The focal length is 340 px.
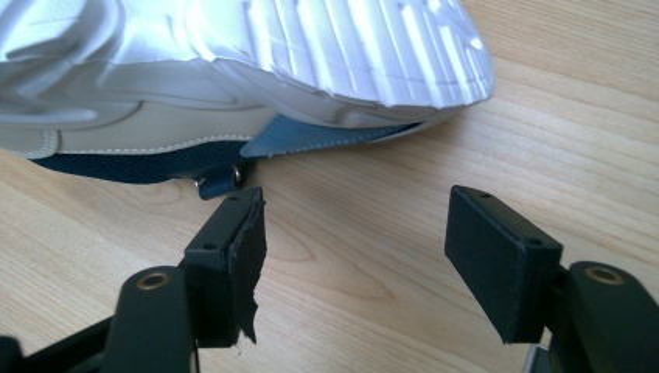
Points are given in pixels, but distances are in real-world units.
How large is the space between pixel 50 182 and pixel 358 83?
0.625 ft

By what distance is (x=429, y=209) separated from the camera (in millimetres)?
157

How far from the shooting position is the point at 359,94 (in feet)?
0.313

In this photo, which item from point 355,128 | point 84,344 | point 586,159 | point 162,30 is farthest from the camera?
point 586,159

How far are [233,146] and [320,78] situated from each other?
0.164 feet

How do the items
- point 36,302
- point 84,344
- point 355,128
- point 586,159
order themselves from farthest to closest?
1. point 36,302
2. point 586,159
3. point 355,128
4. point 84,344

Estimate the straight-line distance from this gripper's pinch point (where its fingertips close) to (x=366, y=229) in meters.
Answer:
0.049

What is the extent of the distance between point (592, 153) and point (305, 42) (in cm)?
14.1

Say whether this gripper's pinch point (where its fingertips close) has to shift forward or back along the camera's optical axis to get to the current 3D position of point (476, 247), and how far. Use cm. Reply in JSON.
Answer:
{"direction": "back", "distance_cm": 2.6}

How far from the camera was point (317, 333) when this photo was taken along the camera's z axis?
15.1cm

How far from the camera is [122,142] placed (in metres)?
0.117

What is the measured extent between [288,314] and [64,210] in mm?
137

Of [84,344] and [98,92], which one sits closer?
[84,344]

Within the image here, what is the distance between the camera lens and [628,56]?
0.526 feet

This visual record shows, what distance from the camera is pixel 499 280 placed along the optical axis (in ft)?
0.251

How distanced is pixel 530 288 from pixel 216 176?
12.7 cm

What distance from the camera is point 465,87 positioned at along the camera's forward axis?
0.378ft

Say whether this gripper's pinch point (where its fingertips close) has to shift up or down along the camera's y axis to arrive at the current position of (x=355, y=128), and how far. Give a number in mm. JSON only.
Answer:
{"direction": "up", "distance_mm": 27}

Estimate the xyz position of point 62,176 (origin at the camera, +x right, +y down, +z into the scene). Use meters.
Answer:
(-0.149, -0.005, 0.188)

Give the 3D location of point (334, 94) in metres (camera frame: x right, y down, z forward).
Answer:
(0.002, -0.026, 0.094)

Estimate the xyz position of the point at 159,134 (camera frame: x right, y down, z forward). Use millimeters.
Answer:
(-59, -18, 117)

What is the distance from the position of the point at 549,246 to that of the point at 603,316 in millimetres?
16

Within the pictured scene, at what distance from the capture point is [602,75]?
16.0cm

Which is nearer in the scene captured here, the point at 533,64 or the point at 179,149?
the point at 179,149

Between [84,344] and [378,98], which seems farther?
[378,98]

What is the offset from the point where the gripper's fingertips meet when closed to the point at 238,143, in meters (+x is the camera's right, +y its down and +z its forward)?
(-0.043, -0.022, 0.014)

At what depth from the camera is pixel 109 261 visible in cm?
17.2
